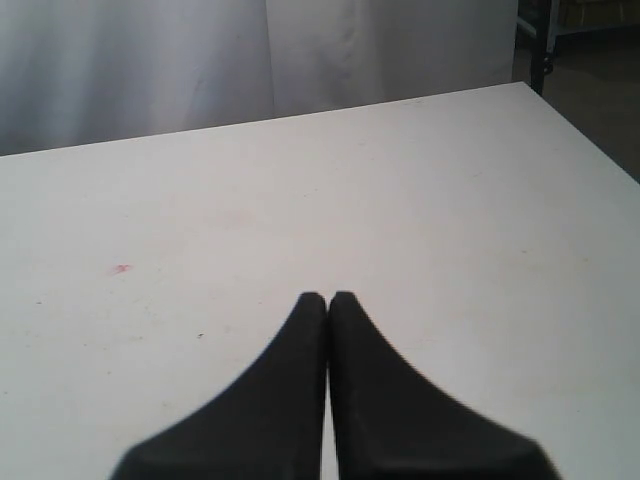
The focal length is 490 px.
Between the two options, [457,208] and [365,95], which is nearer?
[457,208]

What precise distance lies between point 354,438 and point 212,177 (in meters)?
0.524

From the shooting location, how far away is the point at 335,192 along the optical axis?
50.7 cm

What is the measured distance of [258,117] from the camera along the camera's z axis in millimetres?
824

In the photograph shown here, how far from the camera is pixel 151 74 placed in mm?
792

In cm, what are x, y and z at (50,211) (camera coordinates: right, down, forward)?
(-29.3, -0.9, 54.3)

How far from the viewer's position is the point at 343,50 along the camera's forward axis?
76.8 centimetres

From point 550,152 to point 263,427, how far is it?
0.528m

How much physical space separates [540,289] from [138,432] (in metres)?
0.291

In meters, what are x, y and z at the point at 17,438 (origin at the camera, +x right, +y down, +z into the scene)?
(-0.191, 0.139, 0.314)

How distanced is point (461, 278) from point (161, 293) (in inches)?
9.60

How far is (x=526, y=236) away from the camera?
16.30 inches

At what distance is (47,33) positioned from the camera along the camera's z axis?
0.760 m

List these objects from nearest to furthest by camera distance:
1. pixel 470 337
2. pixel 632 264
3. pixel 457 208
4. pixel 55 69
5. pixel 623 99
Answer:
pixel 470 337, pixel 632 264, pixel 457 208, pixel 55 69, pixel 623 99

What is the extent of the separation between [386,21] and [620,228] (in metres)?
0.483

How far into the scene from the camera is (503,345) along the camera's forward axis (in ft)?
1.075

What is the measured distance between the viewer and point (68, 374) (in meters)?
0.353

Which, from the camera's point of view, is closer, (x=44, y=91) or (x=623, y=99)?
(x=44, y=91)

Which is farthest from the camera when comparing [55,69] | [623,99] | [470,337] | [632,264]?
[623,99]

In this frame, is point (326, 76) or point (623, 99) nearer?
point (326, 76)

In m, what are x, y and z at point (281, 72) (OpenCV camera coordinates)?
(-0.060, -0.235, 0.789)

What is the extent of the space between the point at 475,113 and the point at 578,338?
358 mm

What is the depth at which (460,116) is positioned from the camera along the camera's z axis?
612 mm
